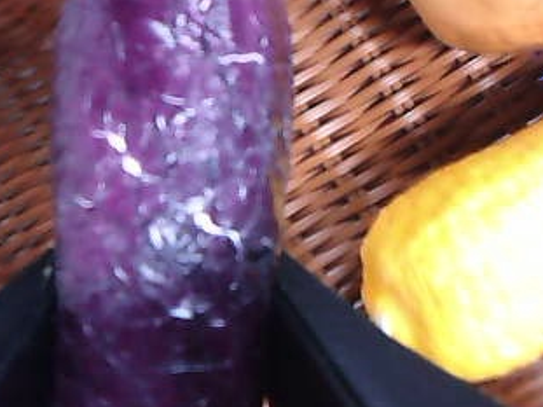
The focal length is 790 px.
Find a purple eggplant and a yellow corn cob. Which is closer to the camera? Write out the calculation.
Purple eggplant: at (166, 215), depth: about 9.3 cm
Yellow corn cob: at (542, 215), depth: about 19.4 cm
Depths: 9.3 < 19.4
Closer to the camera: purple eggplant
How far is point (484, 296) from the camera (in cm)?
19.3
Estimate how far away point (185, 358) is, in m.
0.10
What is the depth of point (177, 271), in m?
0.09
